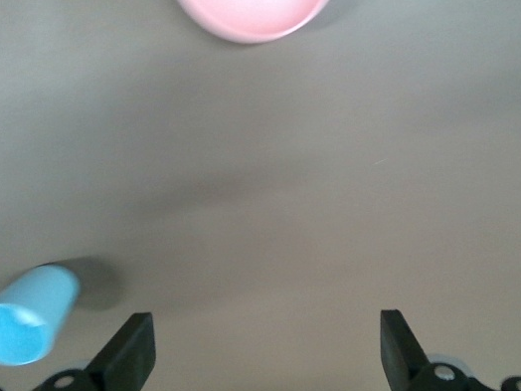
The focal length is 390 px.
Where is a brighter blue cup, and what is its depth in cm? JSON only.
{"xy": [17, 327], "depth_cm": 39.9}
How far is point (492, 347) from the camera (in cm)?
52.6
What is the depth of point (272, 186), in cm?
42.1
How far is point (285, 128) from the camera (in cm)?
39.7
